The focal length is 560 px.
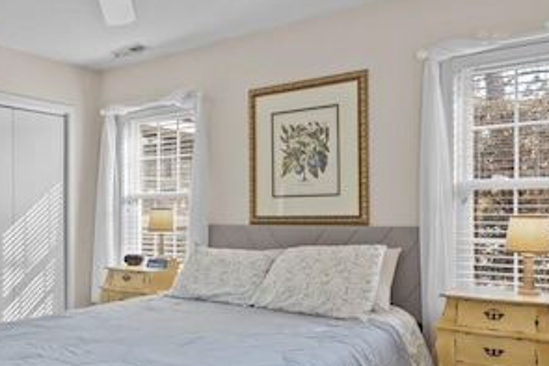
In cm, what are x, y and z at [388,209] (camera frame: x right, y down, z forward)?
(65, 16, 339)

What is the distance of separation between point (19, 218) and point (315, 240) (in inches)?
90.2

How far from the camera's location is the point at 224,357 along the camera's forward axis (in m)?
2.06

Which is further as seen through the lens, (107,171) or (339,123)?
(107,171)

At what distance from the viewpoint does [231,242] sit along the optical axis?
3.95 m

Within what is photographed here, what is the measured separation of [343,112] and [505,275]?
1307 millimetres

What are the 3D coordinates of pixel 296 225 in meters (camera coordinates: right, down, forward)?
(0.13, 0.29, 3.70)

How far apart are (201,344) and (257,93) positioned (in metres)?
2.08

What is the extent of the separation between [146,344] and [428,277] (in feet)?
5.36

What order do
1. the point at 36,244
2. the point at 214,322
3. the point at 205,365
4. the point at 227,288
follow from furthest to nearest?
the point at 36,244 → the point at 227,288 → the point at 214,322 → the point at 205,365

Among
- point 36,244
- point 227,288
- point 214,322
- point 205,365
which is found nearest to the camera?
point 205,365

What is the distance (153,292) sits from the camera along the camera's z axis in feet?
12.9

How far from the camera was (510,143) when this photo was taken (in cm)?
308

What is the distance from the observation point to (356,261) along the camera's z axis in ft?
10.1

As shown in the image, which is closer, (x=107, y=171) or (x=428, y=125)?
(x=428, y=125)

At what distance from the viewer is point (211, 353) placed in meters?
2.11

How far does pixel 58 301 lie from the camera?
441 cm

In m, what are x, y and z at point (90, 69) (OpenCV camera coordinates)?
(-1.62, -0.99, 4.78)

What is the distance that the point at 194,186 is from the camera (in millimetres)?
4078

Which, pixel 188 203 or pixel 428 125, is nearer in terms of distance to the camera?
pixel 428 125

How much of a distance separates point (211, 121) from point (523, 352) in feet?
8.25

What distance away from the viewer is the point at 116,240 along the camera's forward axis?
4649 millimetres

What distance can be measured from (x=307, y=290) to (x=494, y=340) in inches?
36.1
